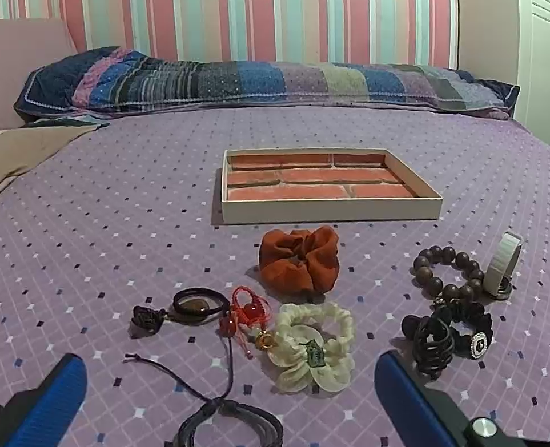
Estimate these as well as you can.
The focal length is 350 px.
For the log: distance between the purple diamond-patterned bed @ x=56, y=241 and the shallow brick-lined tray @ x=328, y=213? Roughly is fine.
Measured point to point, the purple diamond-patterned bed @ x=56, y=241 and the shallow brick-lined tray @ x=328, y=213 are 15 inches apart.
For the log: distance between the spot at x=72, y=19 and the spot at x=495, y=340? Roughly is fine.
Measured point to point, the spot at x=72, y=19 and the spot at x=495, y=340 are 90 inches apart.
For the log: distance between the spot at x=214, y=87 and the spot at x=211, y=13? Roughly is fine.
Measured point to point, the spot at x=214, y=87 and the spot at x=211, y=13 are 30 inches apart.
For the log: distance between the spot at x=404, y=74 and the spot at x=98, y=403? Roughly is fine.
Measured point to point, the spot at x=404, y=74 and the spot at x=98, y=403 are 62 inches apart.
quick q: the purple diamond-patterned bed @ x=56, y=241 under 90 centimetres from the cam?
Yes.
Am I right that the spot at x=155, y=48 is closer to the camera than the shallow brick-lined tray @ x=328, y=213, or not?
No.
